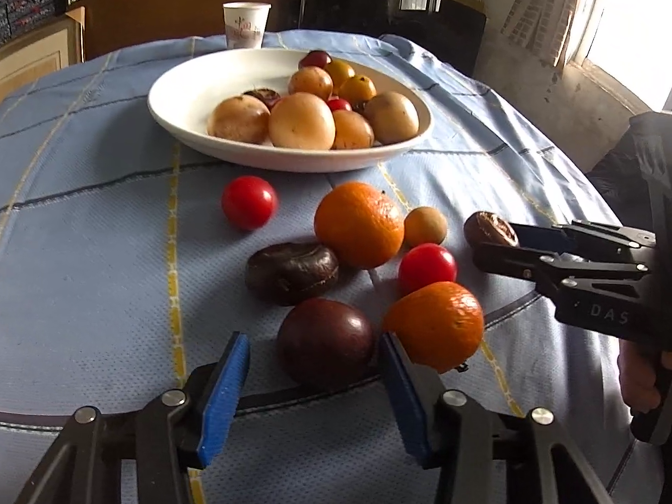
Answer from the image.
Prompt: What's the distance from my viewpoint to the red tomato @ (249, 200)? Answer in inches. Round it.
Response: 6 in or so.

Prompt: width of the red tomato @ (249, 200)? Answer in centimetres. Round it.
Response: roughly 3 cm

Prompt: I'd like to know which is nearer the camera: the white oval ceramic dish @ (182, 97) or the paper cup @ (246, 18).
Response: The nearer one is the white oval ceramic dish.

